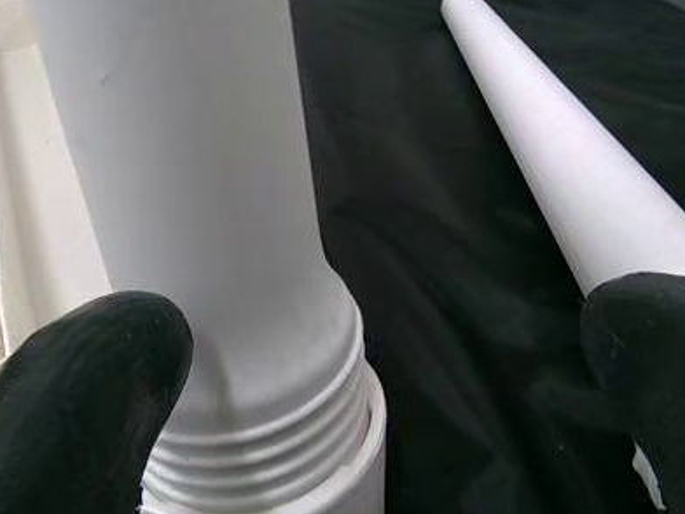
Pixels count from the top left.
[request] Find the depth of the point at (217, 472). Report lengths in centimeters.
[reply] 11.5 centimeters from the camera.
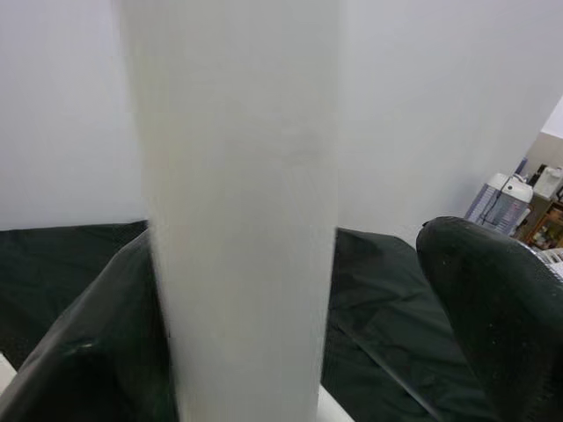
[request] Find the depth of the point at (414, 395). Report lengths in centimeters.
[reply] 49.6 centimeters from the camera.
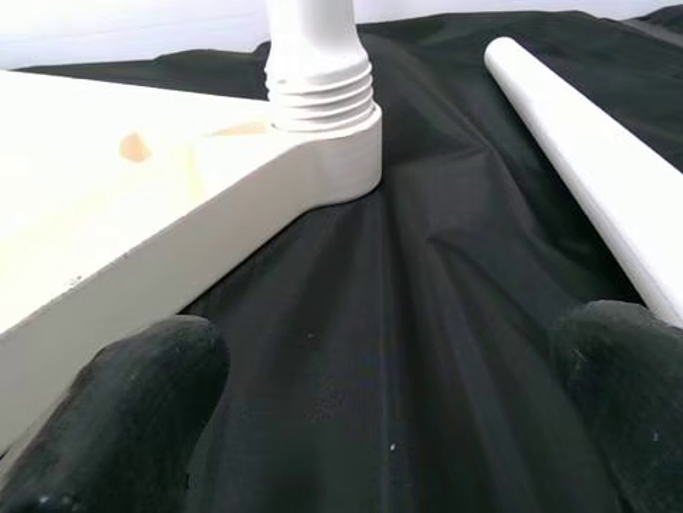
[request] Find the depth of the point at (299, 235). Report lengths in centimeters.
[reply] 26.3 centimeters from the camera.
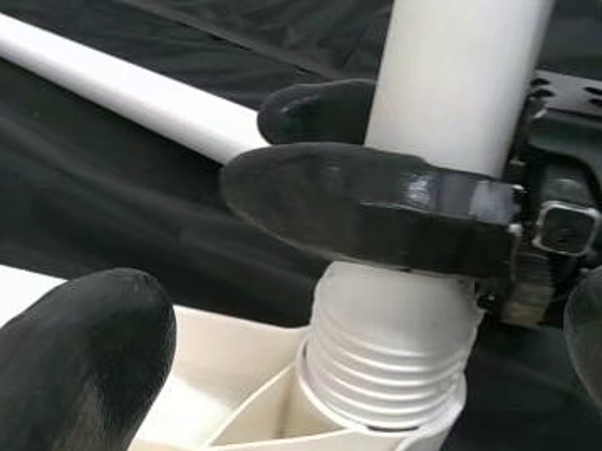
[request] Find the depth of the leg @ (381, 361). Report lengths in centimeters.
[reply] 19.4 centimeters from the camera.
